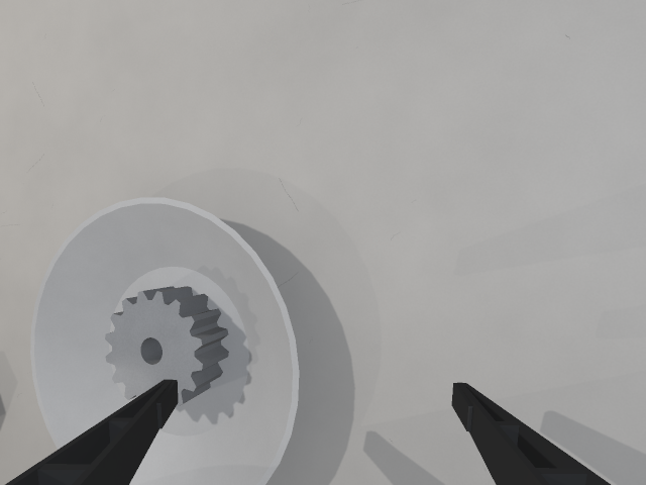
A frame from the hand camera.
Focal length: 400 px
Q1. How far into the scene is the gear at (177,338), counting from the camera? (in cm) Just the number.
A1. 19.0

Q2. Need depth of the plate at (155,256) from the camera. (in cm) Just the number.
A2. 21.7

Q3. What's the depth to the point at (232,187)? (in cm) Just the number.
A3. 21.0

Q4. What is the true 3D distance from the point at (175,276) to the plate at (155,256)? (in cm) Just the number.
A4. 1.5

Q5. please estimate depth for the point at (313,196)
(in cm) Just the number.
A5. 19.6

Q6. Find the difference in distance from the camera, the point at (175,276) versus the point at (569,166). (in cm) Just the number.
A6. 5.7

